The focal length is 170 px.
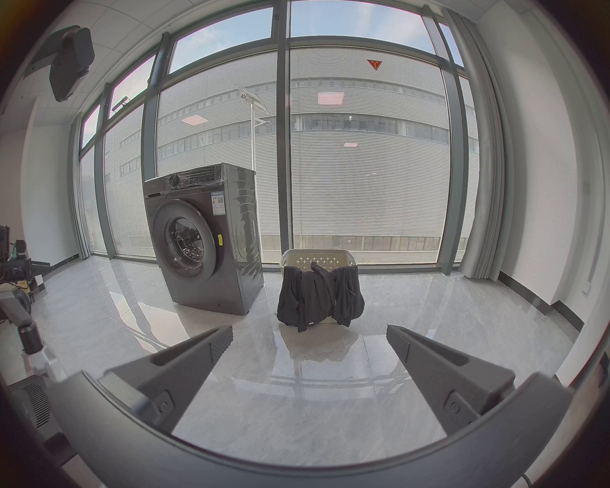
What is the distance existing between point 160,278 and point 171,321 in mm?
711

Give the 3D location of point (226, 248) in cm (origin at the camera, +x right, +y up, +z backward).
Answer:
(-36.9, -2.0, -73.0)

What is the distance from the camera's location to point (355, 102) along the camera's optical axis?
0.948m

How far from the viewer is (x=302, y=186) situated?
3.866 feet

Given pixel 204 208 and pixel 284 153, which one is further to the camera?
pixel 284 153

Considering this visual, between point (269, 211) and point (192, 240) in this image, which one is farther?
point (269, 211)

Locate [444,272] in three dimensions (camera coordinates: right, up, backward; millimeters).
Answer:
(1255, -260, -1209)

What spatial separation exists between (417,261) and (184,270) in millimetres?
1730

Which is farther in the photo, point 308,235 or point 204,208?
point 308,235

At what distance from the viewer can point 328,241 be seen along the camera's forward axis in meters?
1.296

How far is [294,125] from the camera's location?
1.043 m

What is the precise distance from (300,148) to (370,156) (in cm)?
51.1

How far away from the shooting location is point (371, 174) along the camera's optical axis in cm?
111.8

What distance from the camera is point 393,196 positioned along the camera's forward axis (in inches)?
45.37

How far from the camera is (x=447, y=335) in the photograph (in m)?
0.620

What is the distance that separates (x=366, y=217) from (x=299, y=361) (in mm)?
1050

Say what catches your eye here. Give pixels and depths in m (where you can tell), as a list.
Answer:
- curtain [489,184]
- black clothes [319,295]: 0.701 m

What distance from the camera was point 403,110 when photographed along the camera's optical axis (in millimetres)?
933
